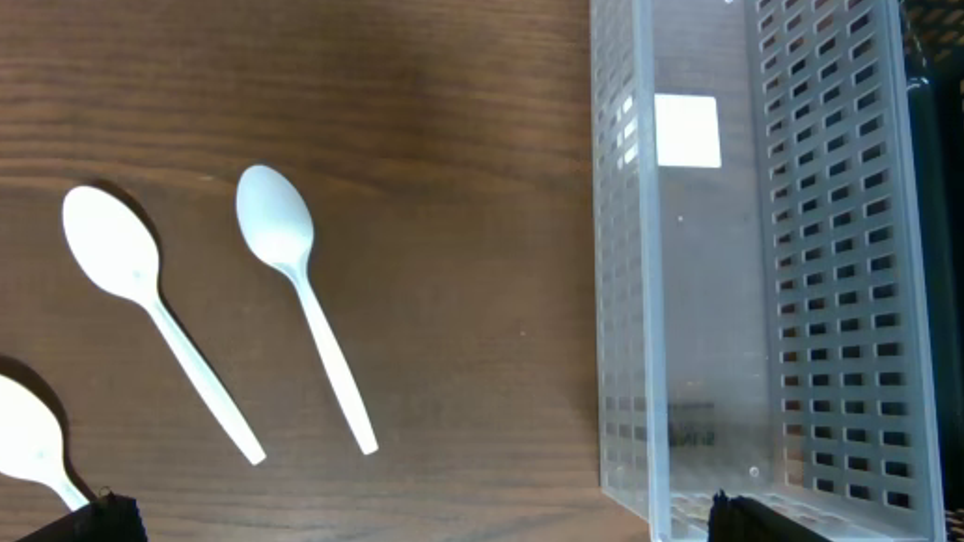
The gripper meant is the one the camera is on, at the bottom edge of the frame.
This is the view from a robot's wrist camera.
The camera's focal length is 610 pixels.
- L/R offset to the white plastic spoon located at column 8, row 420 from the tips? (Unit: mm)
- 202 millimeters left
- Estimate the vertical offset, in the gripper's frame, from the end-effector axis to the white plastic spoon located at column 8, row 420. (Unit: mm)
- 104 millimeters down
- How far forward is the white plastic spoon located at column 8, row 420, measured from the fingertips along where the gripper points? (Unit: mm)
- 171 millimeters
